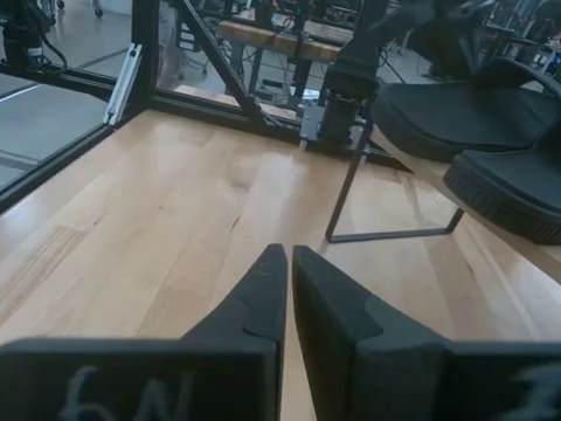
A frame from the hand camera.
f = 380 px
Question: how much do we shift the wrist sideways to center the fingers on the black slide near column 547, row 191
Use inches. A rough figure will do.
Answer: That's 6 in right.

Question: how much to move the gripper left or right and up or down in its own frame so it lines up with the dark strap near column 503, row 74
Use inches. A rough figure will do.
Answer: Move 9 in right and 2 in up.

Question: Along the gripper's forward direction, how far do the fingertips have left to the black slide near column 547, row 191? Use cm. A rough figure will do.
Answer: The black slide near column 547, row 191: 12 cm.

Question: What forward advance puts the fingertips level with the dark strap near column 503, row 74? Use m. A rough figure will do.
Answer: About 0.27 m along the axis.

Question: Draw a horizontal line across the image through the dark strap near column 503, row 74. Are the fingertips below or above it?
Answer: The fingertips appear below the dark strap near column 503, row 74 in the image.

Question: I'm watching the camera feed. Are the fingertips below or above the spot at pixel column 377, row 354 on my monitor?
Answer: The fingertips appear above the spot at pixel column 377, row 354 in the image.

